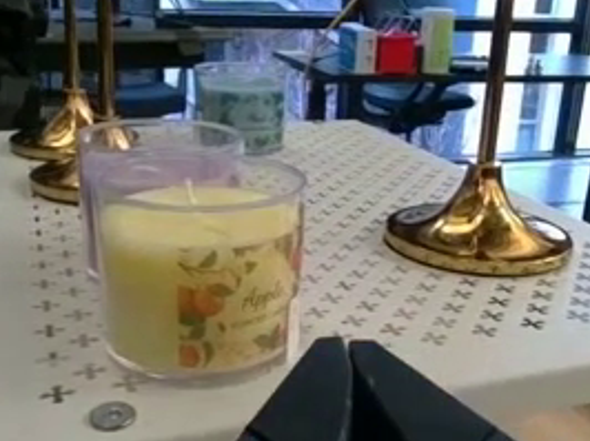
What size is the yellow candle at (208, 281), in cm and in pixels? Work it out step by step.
True size ≈ 4.5 cm
Edges: (103, 281), (296, 281)
Size in pixels = 296 − 103 = 193 px
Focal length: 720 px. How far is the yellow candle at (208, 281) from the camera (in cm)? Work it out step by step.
Depth = focal length × true size ÷ size in pixels = 720 × 4.5 ÷ 193 = 16.8 cm
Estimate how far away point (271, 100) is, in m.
0.380
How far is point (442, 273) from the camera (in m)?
0.237
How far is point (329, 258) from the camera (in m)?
0.248
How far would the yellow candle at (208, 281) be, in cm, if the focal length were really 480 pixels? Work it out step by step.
Depth = focal length × true size ÷ size in pixels = 480 × 4.5 ÷ 193 = 11.2 cm
